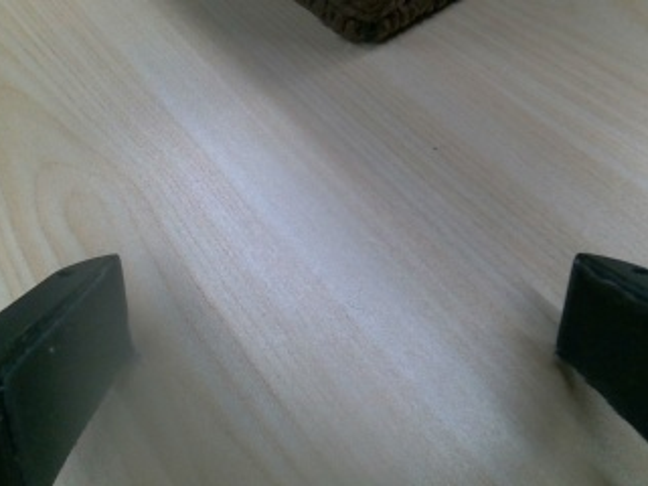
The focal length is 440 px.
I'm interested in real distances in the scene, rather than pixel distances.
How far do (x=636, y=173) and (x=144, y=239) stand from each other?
0.474 ft

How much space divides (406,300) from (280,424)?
0.043 metres

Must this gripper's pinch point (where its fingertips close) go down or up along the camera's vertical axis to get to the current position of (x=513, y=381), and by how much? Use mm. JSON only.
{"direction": "down", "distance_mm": 26}

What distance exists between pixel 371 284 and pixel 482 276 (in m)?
0.029

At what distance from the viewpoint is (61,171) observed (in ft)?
0.447

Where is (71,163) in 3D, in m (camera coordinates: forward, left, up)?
(0.138, 0.082, 0.026)

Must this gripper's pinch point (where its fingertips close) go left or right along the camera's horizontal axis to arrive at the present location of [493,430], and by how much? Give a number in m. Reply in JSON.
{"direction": "right", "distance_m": 0.034}

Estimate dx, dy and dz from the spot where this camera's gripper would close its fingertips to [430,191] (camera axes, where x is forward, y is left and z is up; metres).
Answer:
(0.018, -0.028, 0.022)

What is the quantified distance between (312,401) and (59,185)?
0.336 ft

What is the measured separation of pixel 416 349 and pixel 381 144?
6.5 centimetres

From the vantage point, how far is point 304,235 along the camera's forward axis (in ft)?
0.409

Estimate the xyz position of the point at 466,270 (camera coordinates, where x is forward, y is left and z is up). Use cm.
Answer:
(11.8, -3.7, -0.7)

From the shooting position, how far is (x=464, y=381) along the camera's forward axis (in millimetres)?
103

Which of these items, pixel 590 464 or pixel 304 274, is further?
pixel 304 274

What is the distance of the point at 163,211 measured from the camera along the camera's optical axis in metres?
0.129

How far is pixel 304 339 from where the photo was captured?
0.110 meters

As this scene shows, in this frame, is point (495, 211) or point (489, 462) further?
point (495, 211)

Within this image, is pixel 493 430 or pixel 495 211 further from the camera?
pixel 495 211

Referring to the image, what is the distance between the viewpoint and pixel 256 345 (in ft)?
0.358

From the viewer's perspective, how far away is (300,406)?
102mm

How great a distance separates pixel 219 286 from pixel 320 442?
0.154 ft

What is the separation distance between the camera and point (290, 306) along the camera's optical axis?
11.4 centimetres

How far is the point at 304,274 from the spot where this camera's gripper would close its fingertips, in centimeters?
1.1

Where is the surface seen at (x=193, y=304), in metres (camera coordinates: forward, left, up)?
(0.115, 0.035, -0.016)

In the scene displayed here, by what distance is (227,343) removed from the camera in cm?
11.0
